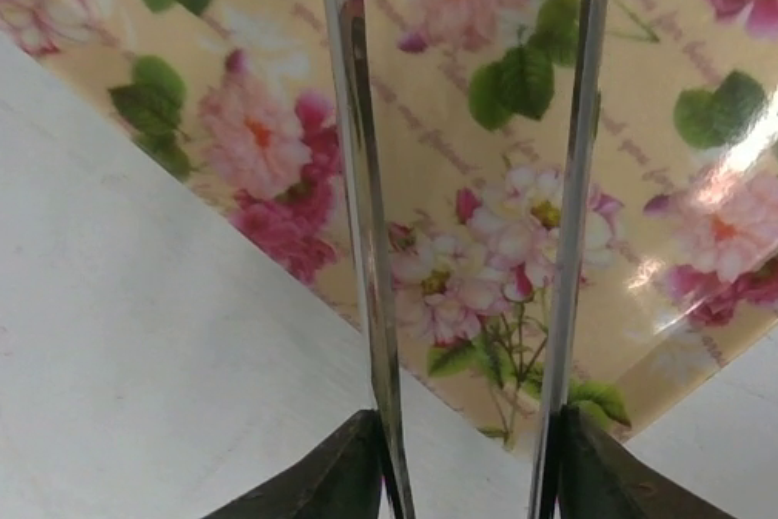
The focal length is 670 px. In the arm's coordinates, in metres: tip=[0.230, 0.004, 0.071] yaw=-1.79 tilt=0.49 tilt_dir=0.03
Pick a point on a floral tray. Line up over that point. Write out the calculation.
Floral tray: at (746, 199)
Spot straight below the gripper: (494, 336)
Error right in the image ~ 0.065 m
Error up in the image ~ 0.041 m
Image right, in the arm's axes = (cos(yaw), sin(yaw)) = (cos(-1.79), sin(-1.79)) = (-0.217, -0.976)
Image up, in the arm's axes = (-sin(yaw), cos(yaw)) = (0.976, -0.217)
Move = error right * image right + error up * image up = 0.065 * (-0.217, -0.976) + 0.041 * (0.976, -0.217) = (0.026, -0.072) m
New position = tip + move = (0.230, 0.004) + (0.026, -0.072) = (0.256, -0.068) m
Distance to move = sqrt(0.026**2 + (-0.072)**2) = 0.077 m
Lined up already (within 0.02 m)? 0.077 >= 0.02, so no
